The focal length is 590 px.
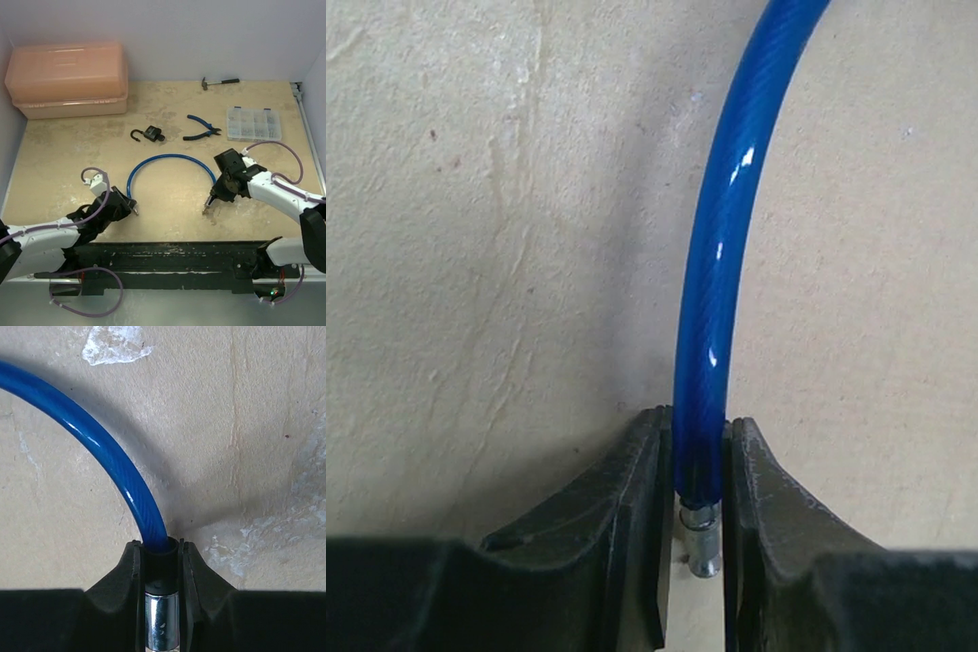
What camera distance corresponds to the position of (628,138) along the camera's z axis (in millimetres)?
144

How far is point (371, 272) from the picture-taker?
4.71 inches

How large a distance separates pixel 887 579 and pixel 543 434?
117 millimetres

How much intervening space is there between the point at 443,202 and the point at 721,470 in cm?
8.2

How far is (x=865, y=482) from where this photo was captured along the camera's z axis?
204 mm

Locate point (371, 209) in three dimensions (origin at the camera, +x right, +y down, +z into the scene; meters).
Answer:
(-0.053, -0.022, 0.119)

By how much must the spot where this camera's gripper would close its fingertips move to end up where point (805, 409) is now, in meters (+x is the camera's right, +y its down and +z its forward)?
(0.037, 0.002, 0.036)

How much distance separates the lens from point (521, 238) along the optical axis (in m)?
0.134

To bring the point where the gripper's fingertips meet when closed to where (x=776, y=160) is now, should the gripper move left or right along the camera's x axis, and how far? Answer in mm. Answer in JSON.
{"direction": "right", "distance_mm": 24}

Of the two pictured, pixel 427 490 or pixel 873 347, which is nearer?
pixel 427 490

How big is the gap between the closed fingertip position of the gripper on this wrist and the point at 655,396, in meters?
0.015

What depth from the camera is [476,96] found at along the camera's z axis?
0.414ft

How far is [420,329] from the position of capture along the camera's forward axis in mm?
125

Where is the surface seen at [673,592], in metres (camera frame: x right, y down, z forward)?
(0.006, 0.075, 0.164)

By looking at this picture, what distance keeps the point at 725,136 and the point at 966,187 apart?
143 mm

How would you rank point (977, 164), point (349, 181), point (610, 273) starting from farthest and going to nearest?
point (977, 164), point (610, 273), point (349, 181)

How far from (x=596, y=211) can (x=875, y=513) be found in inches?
5.99

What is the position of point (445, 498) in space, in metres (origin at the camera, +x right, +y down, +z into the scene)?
(-0.043, 0.037, 0.131)

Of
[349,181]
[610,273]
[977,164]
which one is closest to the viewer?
[349,181]

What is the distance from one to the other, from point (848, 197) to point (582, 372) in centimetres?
10.5

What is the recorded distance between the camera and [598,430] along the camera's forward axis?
148mm

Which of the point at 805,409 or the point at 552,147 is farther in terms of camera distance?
the point at 805,409

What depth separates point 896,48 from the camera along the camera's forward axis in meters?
0.191

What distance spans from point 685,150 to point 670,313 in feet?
0.138

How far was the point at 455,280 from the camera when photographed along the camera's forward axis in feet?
0.418

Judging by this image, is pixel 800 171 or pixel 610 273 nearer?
pixel 610 273

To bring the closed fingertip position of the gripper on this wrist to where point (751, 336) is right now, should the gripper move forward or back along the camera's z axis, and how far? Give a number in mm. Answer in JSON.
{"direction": "forward", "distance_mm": 22}
